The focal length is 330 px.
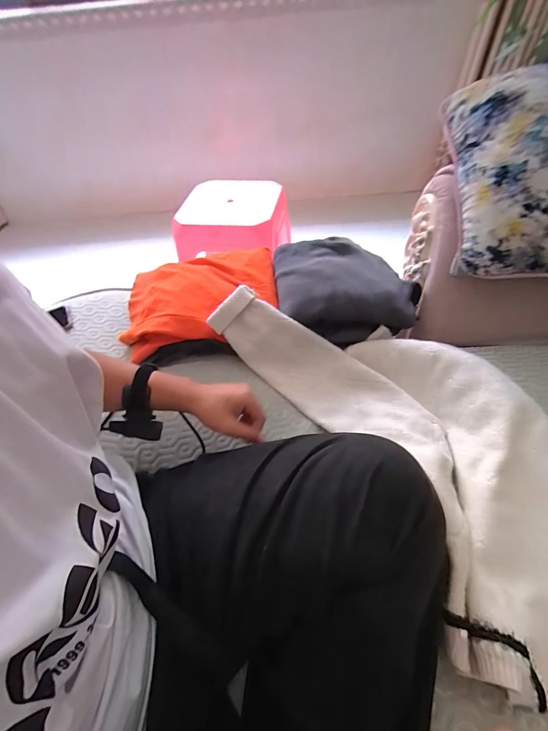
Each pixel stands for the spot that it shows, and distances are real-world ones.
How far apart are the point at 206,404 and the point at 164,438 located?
171mm

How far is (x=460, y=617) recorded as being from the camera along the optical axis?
1.119ft

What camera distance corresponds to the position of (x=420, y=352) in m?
0.557

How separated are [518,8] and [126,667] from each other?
6.732 feet

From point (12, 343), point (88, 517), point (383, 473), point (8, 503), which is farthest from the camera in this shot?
point (383, 473)

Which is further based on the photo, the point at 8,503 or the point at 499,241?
the point at 499,241

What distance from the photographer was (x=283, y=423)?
565 millimetres

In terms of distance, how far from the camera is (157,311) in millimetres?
627

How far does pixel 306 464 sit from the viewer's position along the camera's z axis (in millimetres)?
348

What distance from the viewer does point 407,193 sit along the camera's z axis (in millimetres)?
2034

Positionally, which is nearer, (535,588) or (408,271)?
(535,588)

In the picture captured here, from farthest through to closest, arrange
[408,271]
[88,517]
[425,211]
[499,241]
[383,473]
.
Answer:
[408,271], [425,211], [499,241], [383,473], [88,517]

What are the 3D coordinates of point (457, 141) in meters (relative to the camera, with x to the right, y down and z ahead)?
(0.346, -0.423, 0.618)

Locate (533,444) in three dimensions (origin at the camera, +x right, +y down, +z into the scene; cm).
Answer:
(35.8, 10.8, 45.2)

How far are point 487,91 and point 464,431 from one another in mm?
605

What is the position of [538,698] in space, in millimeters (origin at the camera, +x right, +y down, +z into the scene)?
(265, 333, 328)

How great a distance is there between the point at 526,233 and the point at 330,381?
0.370 meters

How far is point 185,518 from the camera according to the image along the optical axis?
374 millimetres

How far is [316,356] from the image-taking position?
1.944 ft

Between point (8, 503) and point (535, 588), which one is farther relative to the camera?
point (535, 588)

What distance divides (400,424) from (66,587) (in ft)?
1.430

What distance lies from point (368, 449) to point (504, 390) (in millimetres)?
287

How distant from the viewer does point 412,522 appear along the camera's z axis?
31.2 cm
